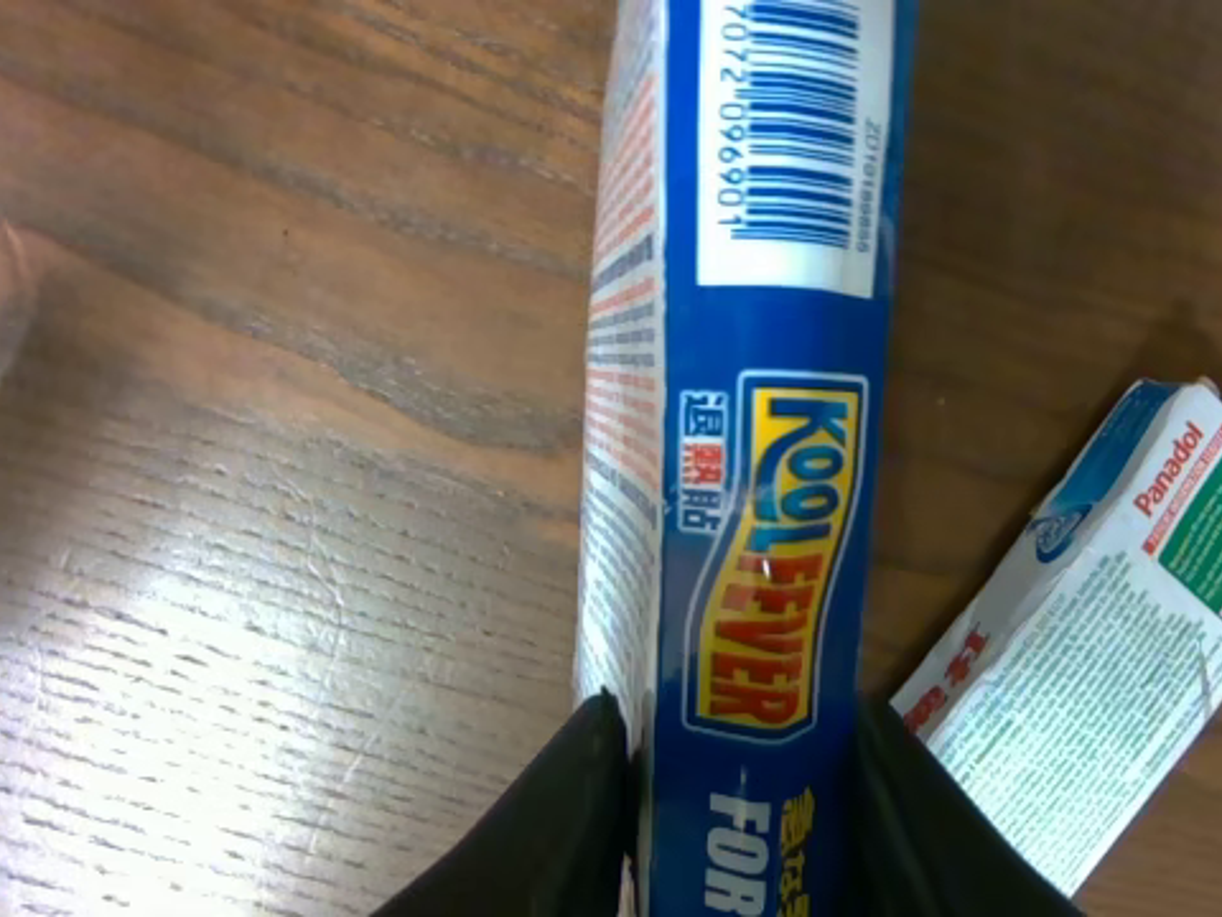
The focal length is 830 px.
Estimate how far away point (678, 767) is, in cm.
7.9
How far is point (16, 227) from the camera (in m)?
0.156
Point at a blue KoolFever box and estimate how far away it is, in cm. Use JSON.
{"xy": [742, 383], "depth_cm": 7.5}
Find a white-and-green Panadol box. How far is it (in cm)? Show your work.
Position in the image: (1123, 635)
Opposite edges: (1016, 546), (1221, 702)
Size in the image = sqrt((1221 - 1016)^2 + (702 - 546)^2) = 258 px
Actual size ≈ 5.2 cm
Distance = focal length * actual size / size in the image = 830 * 5.2 / 258 = 16.7 cm
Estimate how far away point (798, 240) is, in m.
0.074
